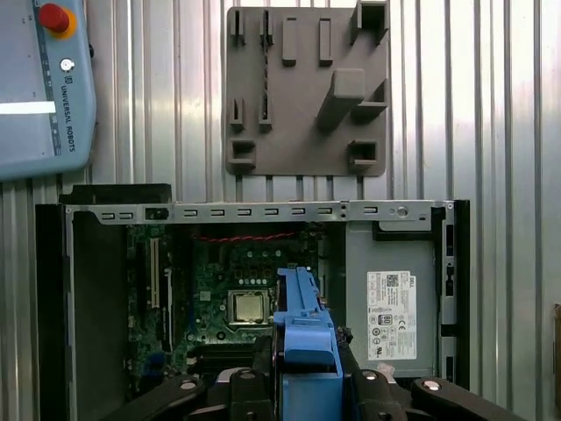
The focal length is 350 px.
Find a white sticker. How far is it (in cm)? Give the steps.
Location: (390, 308)
Edges: (392, 271), (392, 360)
Span in the image = 360 − 271 = 89 px
Physical span ≈ 7.8 cm
Distance = focal length × physical span ÷ span in the image = 350 × 7.8 ÷ 89 = 30.7 cm
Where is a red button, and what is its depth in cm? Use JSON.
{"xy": [53, 17], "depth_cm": 39.1}
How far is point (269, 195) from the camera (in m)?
0.452
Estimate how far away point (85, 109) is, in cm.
41.0
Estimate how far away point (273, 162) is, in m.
0.447
